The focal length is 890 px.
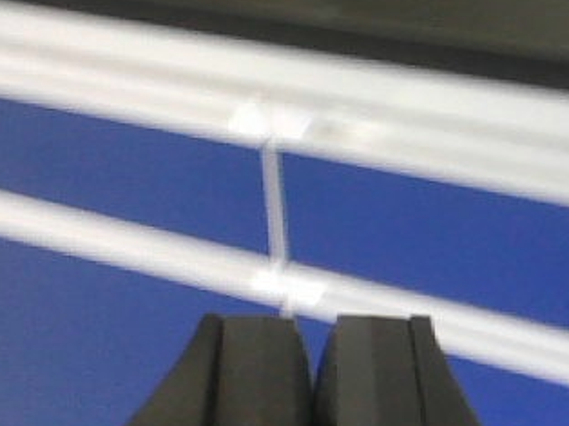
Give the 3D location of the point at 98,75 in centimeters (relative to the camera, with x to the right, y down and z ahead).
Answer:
(-12.3, -9.1, 59.4)

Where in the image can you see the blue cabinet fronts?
(488, 283)

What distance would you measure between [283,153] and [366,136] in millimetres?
65

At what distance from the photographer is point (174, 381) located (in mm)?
99

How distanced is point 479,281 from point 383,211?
0.078 metres

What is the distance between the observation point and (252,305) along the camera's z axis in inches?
27.08

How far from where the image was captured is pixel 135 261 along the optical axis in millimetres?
731

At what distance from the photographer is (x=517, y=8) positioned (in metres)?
0.465

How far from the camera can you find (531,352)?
1.941 ft

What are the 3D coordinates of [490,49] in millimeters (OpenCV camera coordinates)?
(105, -83, 450)

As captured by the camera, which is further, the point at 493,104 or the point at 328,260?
the point at 328,260

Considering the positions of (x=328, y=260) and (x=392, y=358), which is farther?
(x=328, y=260)

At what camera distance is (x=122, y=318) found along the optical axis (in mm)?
791

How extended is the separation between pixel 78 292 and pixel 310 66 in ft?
1.218

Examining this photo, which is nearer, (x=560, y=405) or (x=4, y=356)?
(x=560, y=405)

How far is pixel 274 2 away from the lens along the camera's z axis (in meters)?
0.497

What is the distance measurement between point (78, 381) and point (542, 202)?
563 mm

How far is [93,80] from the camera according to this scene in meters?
0.600
